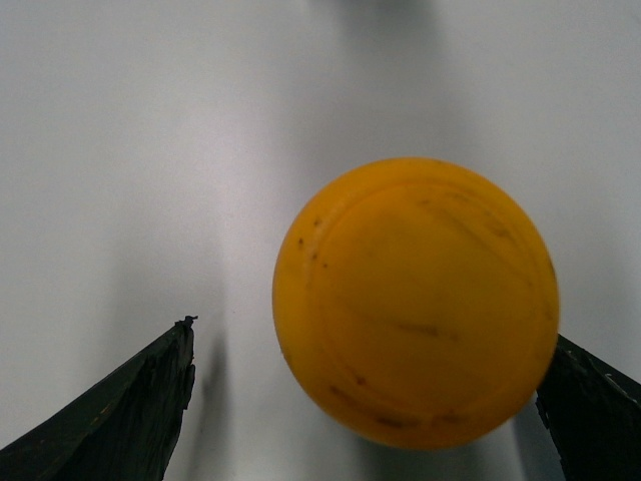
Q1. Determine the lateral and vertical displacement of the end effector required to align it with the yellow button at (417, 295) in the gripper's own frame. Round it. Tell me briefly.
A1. Move the gripper 0.01 metres right and 0.03 metres up.

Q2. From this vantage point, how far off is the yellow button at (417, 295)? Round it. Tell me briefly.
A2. 0.06 metres, roughly.

